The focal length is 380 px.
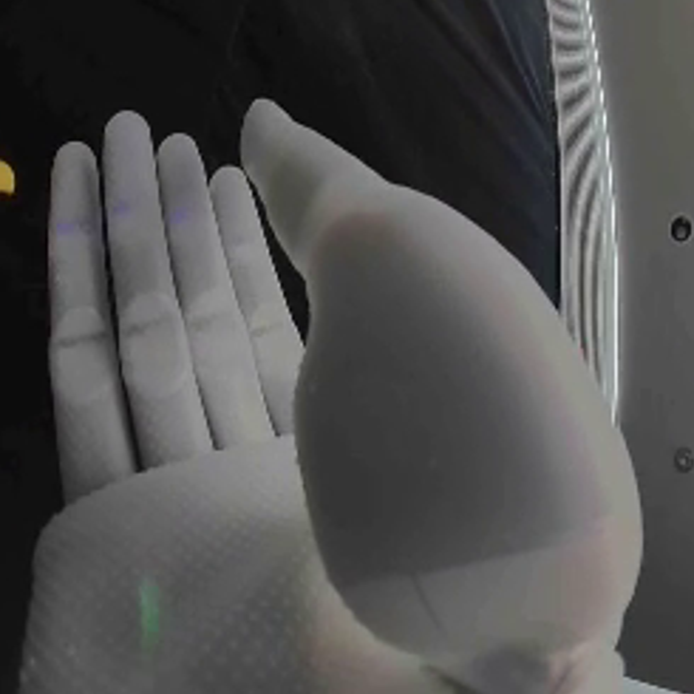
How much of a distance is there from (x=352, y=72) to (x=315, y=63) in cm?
9.5

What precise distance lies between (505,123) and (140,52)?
1.10 meters

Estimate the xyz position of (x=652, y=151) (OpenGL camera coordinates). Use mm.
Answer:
(1131, 512, -1045)

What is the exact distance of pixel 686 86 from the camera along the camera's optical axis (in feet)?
2.99

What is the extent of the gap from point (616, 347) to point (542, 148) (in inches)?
26.39

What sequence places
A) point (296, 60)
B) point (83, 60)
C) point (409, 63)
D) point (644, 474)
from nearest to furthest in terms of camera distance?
point (83, 60), point (296, 60), point (409, 63), point (644, 474)

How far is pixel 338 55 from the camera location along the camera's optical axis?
689 millimetres

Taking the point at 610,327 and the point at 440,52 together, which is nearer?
the point at 440,52

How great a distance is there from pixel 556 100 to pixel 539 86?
0.470ft

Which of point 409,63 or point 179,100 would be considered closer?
point 179,100

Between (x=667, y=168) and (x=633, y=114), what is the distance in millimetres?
232

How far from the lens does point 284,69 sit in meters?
0.62

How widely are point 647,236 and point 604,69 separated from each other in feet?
2.00

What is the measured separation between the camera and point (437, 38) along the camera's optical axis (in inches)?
34.84

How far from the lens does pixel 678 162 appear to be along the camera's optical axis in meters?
0.97

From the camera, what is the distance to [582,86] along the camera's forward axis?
4.139 feet

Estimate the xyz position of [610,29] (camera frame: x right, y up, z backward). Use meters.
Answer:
(1.139, 1.013, -1.134)

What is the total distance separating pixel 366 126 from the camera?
749 mm

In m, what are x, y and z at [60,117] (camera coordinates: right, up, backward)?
(-0.409, 0.236, -0.404)

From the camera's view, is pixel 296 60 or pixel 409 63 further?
pixel 409 63

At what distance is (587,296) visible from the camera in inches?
49.74

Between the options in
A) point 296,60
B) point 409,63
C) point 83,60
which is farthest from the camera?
point 409,63

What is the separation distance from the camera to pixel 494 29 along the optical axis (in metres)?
1.07
